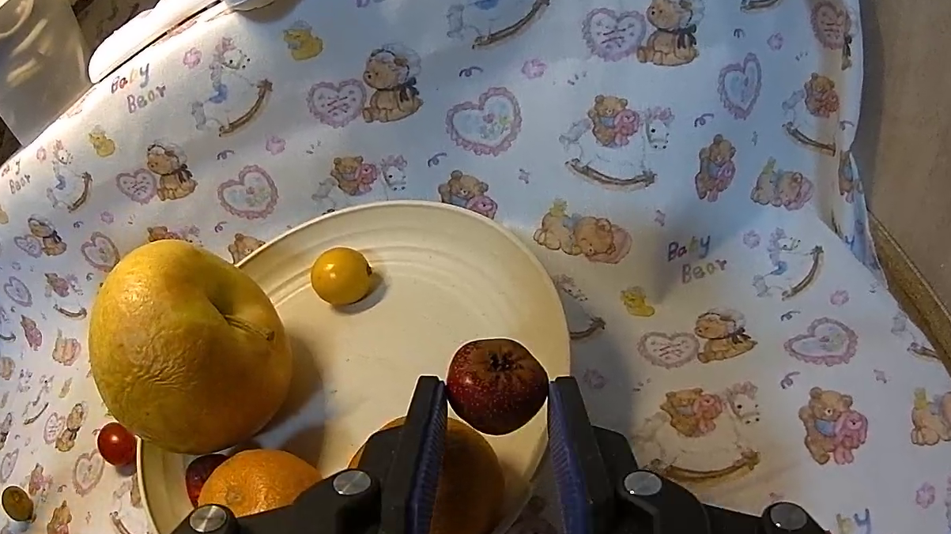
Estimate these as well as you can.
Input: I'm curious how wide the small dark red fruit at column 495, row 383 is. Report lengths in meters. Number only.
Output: 0.026
